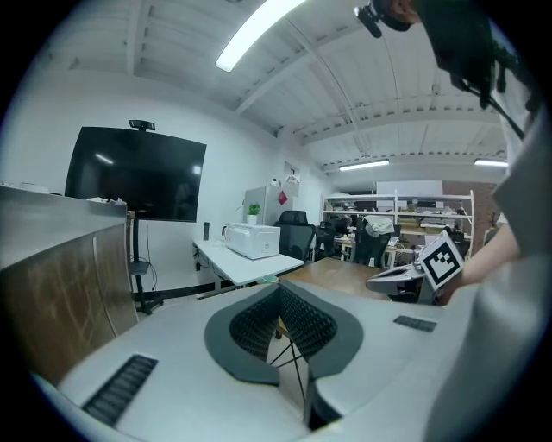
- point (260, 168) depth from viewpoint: 212.2 cm.
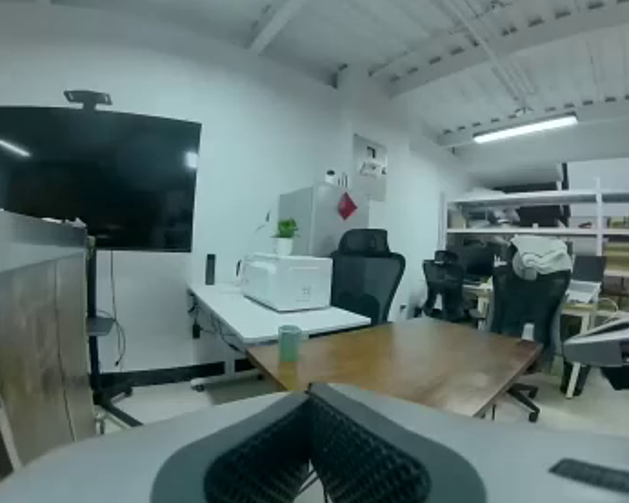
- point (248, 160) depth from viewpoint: 207.0 cm.
